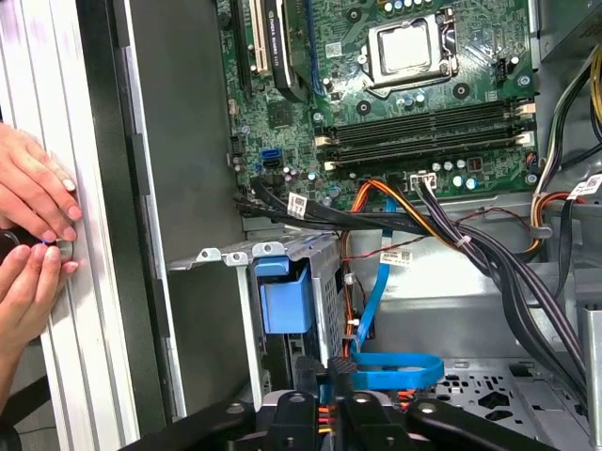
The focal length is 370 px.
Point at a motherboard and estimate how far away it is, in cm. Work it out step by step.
Pixel: (402, 93)
Edge pixels: (228, 104), (533, 104)
Size in pixels = 533 − 228 = 305 px
Real size ≈ 24.2 cm
Depth = focal length × real size ÷ size in pixels = 370 × 24.2 ÷ 305 = 29.4 cm
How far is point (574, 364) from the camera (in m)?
0.189
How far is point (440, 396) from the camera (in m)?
0.286
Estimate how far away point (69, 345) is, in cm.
44.2
